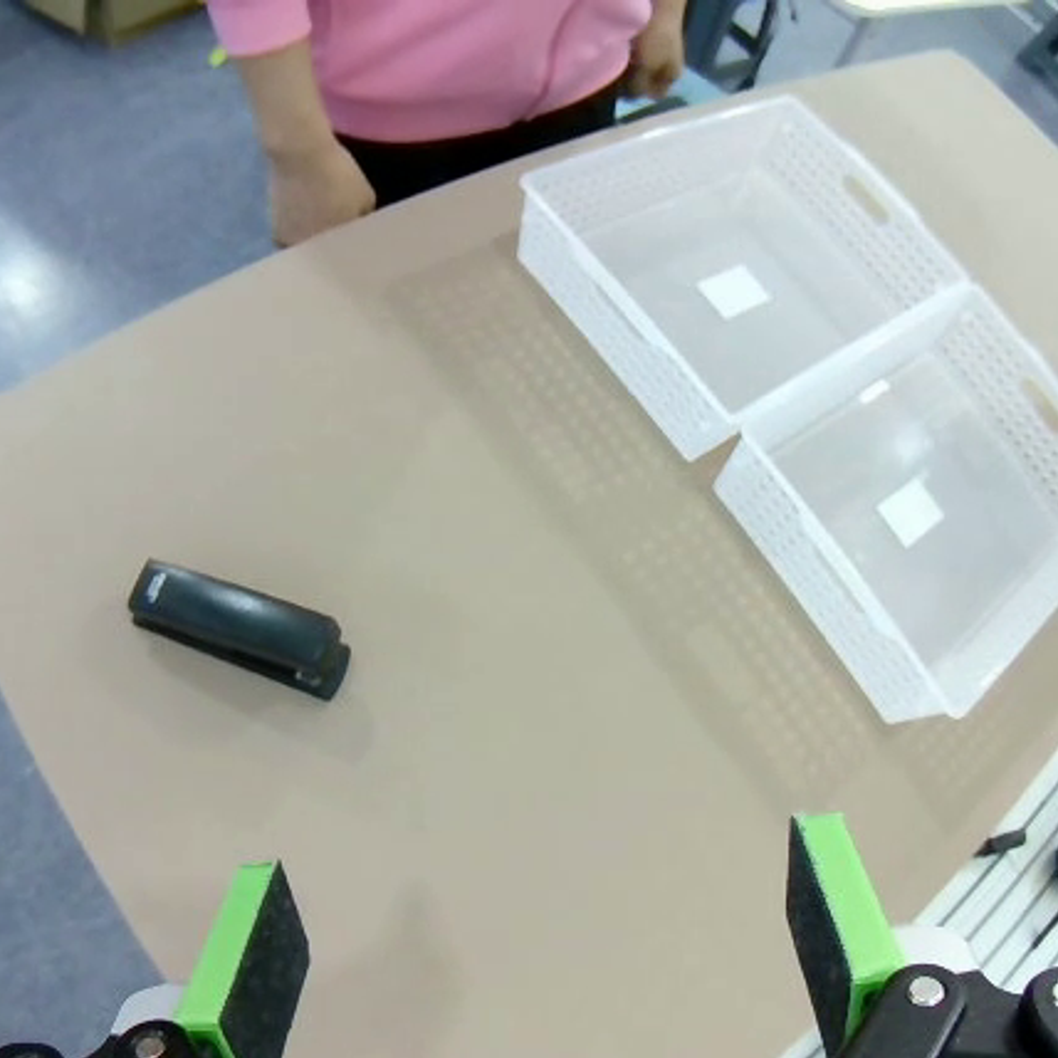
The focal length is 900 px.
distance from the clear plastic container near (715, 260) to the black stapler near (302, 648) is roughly 439 mm
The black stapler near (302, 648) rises 58 mm from the work surface.
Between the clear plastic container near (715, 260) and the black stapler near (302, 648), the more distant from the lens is the clear plastic container.
